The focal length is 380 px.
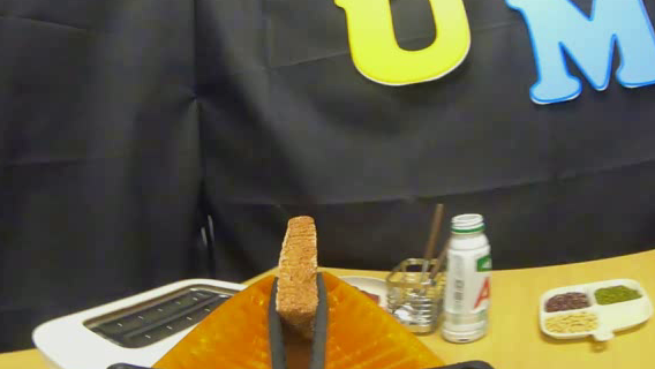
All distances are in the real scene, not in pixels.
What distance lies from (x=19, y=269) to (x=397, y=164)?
2.833 feet

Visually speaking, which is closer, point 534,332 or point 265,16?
point 534,332

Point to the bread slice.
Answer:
(298, 273)

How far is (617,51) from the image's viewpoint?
557 mm

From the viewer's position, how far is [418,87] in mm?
757

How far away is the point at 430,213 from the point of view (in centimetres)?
78.6

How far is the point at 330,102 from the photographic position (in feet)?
2.757

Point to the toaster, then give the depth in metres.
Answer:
(128, 337), 0.230 metres

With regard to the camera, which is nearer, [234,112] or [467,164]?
[467,164]

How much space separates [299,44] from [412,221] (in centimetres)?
54.4

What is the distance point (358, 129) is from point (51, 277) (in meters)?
0.792

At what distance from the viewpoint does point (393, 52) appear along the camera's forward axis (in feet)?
2.505

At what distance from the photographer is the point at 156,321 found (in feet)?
0.880

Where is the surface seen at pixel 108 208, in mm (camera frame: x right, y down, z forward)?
(-503, 82, 777)

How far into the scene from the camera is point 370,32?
0.777 meters

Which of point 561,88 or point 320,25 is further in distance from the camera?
point 320,25

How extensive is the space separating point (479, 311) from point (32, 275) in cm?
83.0

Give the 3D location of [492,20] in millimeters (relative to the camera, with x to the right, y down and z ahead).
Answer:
(356, -376, 664)

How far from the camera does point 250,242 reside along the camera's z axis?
98.9 cm
